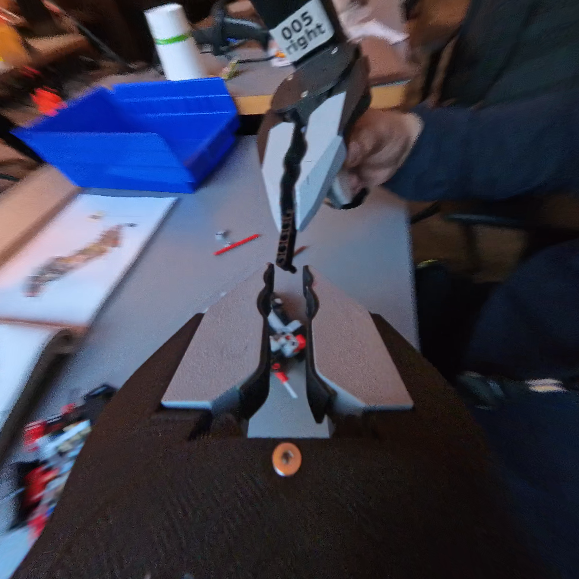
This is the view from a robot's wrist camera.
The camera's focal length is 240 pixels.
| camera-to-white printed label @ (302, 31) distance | 0.181 meters |
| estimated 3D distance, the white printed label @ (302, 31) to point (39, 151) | 0.493 meters |
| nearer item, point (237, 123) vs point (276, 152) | Point (276, 152) |
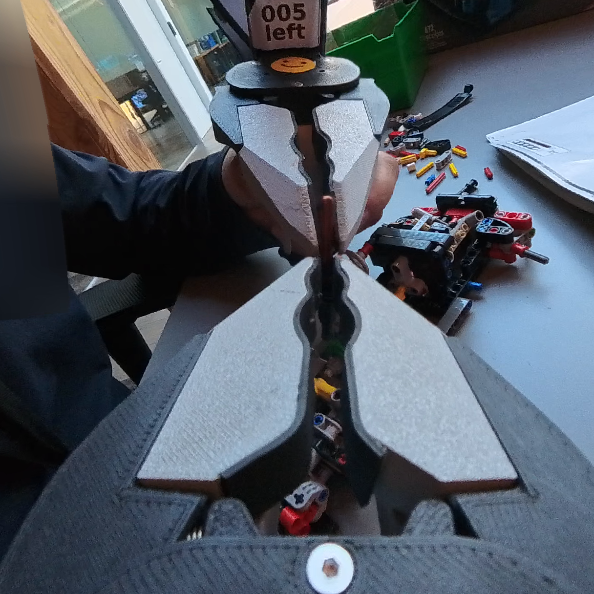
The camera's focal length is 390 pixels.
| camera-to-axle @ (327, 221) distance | 0.140 meters |
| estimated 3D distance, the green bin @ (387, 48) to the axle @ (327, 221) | 0.466 meters |
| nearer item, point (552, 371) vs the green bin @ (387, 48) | Point (552, 371) |
